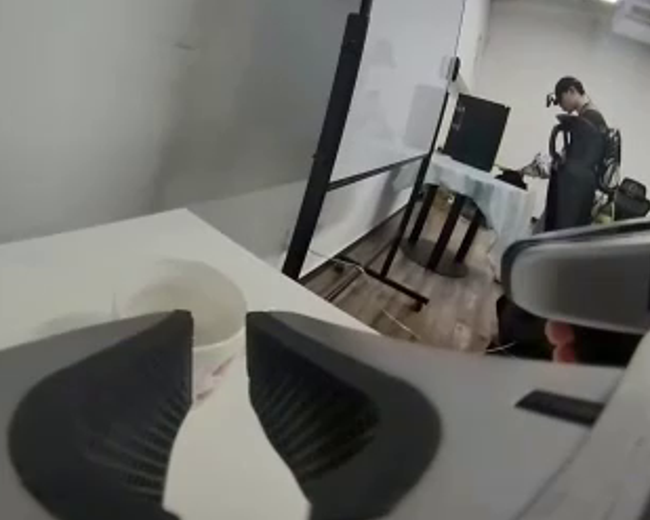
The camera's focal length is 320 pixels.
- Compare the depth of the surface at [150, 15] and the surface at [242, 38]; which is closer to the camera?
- the surface at [150, 15]
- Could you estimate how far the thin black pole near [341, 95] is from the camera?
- 49.5 centimetres
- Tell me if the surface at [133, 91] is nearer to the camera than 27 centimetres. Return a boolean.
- false
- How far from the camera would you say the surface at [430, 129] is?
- 133.3 centimetres
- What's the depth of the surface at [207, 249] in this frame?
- 42.9 centimetres
